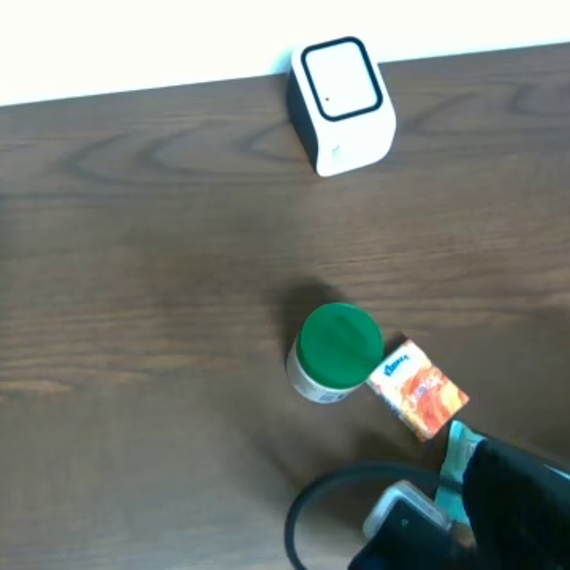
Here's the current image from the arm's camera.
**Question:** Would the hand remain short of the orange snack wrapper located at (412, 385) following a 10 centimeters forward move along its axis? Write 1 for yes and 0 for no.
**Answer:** 1

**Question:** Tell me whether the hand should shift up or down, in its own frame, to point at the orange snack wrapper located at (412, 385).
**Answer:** down

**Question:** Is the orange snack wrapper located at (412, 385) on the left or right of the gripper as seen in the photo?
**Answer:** right

